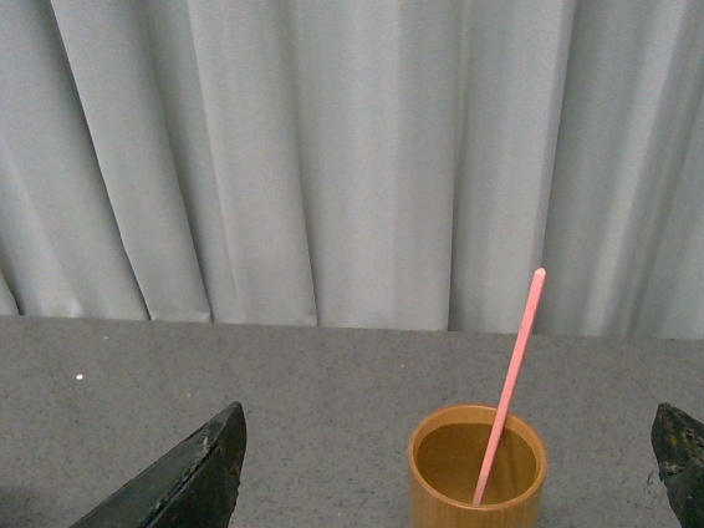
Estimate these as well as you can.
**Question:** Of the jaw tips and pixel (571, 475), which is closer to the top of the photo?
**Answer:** the jaw tips

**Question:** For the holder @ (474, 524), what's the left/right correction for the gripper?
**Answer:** right by 3.3 cm

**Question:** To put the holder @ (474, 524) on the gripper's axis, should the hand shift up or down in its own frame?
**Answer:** down

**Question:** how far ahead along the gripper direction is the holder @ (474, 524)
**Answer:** 9.9 cm

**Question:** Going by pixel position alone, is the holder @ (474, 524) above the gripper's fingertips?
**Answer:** no

